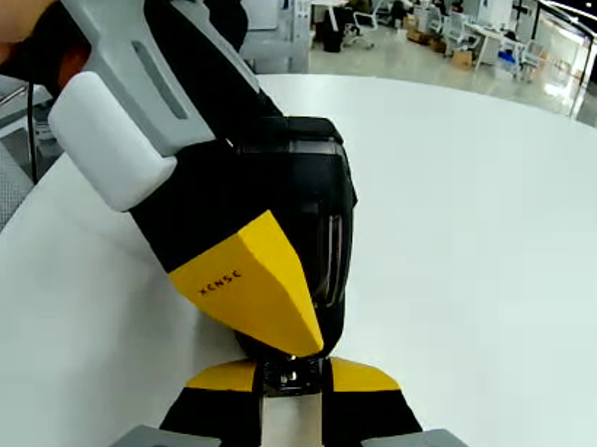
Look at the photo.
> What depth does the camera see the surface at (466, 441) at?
Approx. 9.8 cm.
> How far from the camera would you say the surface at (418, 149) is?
Approx. 28.4 cm.
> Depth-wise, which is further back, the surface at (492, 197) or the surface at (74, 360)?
The surface at (492, 197).
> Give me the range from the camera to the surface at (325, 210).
Approx. 9.3 cm.
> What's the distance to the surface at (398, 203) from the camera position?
Approx. 22.0 cm.
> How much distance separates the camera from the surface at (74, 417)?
Approx. 9.7 cm.
